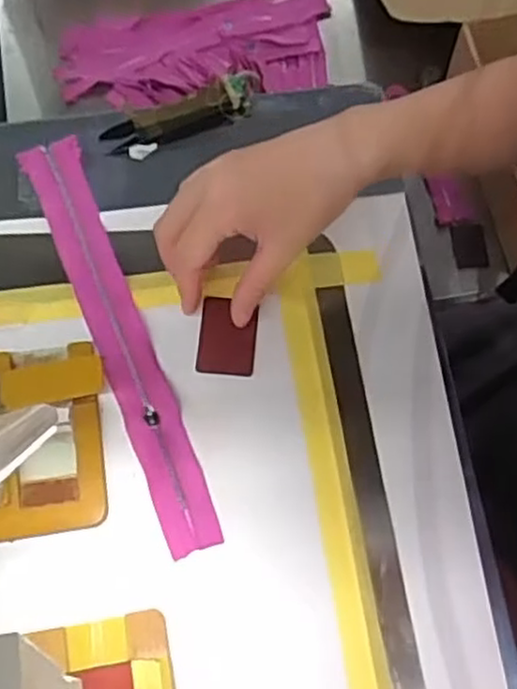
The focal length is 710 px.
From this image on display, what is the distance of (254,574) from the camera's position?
387 mm

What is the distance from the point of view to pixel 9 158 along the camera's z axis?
49.8cm

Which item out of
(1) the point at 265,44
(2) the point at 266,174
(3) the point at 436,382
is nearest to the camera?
(2) the point at 266,174

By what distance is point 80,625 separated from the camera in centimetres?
37.5

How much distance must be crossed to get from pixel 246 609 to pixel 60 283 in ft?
0.77

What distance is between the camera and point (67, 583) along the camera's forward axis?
0.39 meters

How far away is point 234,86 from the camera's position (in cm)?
50.4

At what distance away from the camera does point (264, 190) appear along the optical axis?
1.299 feet

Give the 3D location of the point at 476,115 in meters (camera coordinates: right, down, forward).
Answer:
(0.123, -0.127, 0.408)

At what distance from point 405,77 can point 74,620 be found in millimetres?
705

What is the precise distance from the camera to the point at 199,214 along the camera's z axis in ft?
1.31

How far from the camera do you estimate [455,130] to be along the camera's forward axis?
408mm

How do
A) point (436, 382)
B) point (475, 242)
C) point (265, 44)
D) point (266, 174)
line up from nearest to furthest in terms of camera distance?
1. point (266, 174)
2. point (436, 382)
3. point (475, 242)
4. point (265, 44)

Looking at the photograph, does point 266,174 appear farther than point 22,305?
No

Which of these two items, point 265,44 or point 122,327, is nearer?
point 122,327

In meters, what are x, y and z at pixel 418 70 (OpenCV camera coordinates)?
(0.182, -0.307, 0.833)

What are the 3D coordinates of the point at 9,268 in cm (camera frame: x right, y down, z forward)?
(-15.8, -4.7, 46.6)

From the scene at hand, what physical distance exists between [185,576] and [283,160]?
0.24 m

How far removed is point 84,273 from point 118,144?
4.16 inches

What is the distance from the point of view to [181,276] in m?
0.42

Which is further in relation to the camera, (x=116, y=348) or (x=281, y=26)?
(x=281, y=26)

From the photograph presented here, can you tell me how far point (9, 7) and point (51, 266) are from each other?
1.900 ft

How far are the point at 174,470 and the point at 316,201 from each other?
6.87 inches
